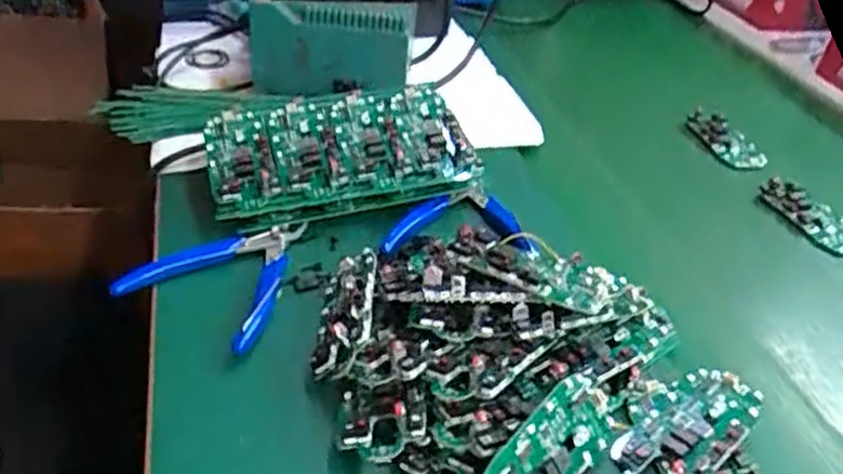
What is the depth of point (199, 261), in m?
0.452
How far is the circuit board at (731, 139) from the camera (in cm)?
67.7
